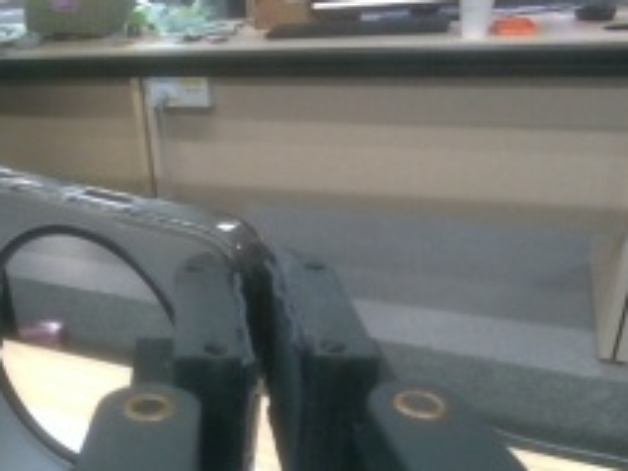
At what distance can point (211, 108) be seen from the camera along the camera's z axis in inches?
67.25

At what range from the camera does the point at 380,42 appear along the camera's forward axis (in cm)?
146.9

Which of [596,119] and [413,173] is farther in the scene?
[413,173]

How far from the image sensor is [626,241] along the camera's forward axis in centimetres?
156.4

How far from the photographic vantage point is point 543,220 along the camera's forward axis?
1.60m

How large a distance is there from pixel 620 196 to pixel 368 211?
0.54 meters

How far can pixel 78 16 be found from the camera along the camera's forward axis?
6.107 ft

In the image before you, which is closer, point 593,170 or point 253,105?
point 593,170

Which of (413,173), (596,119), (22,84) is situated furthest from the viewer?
(22,84)

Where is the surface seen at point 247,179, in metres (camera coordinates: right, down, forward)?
(-0.187, -0.153, 1.773)

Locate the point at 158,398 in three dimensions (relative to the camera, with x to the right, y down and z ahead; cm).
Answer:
(-1.7, 1.8, 7.0)

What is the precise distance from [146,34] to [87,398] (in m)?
1.60

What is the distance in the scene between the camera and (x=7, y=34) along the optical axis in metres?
1.86

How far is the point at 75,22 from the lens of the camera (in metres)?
1.87

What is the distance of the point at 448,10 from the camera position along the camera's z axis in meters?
1.81

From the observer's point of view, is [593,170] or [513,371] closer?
[593,170]

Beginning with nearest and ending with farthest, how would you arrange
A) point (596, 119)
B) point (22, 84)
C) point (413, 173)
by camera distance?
point (596, 119) < point (413, 173) < point (22, 84)

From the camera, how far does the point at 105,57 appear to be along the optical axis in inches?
61.74

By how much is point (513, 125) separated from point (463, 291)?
0.65 metres

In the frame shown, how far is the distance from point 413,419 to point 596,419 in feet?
5.32

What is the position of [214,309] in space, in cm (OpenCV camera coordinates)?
(-1.4, 1.0, 8.8)

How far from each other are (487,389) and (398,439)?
1.63 m

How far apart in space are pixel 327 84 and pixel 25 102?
0.93 metres
